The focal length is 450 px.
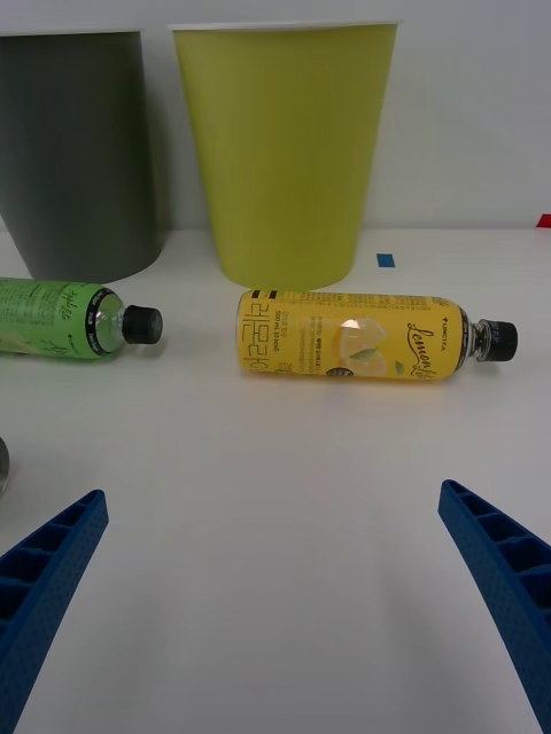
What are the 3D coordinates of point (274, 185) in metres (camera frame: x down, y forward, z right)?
(-0.164, 0.403, 0.001)

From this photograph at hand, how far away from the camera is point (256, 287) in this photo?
1.588ft

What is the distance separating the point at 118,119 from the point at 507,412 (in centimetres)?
42.8

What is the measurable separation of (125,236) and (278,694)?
0.446 m

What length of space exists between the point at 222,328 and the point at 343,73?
9.15 inches

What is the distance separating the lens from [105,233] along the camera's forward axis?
47.5 cm

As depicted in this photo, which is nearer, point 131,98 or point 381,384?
point 381,384

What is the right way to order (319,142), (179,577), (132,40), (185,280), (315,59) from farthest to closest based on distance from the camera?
(185,280) > (132,40) > (319,142) > (315,59) > (179,577)

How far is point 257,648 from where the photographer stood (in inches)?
8.17

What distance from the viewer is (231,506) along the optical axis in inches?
10.61

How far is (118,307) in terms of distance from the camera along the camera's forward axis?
371 millimetres

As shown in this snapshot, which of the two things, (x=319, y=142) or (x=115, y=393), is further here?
(x=319, y=142)

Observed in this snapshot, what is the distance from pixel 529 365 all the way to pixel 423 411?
0.382 feet

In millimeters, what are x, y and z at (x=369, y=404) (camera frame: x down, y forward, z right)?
(27, 338, 71)

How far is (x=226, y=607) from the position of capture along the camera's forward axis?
0.223 meters

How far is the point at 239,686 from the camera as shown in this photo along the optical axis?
19.6 centimetres

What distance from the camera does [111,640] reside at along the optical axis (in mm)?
211

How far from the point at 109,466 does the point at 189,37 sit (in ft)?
1.084

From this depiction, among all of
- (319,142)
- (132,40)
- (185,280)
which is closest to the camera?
(319,142)

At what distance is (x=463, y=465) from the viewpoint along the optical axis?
0.290 metres

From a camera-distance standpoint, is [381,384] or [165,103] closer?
[381,384]

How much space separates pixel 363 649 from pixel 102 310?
0.965 feet

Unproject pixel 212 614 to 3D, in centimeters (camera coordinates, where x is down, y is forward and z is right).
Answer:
(12.2, 22.0, -3.0)
